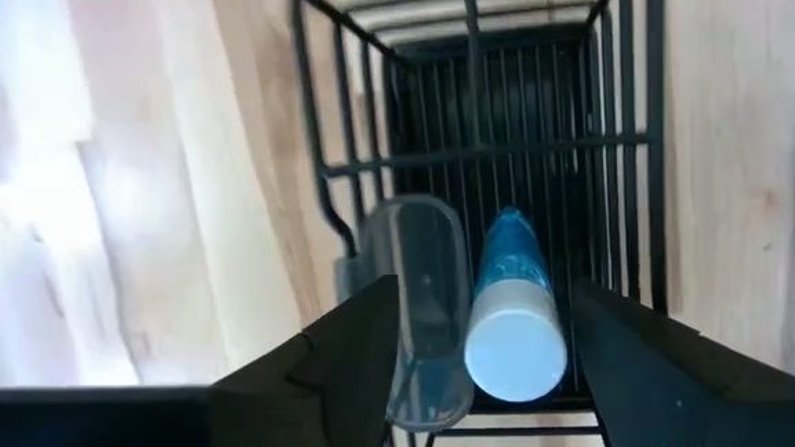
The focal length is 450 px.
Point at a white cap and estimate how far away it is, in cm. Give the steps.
Pixel: (516, 351)
Endpoints: (516, 279), (516, 400)
Span in the image = 400 - 279 = 121 px
Actual span ≈ 2.8 cm
Depth = focal length · actual span / span in the image = 450 · 2.8 / 121 = 10.4 cm
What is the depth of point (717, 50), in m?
0.173
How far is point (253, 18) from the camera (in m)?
0.198
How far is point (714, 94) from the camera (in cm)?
17.6
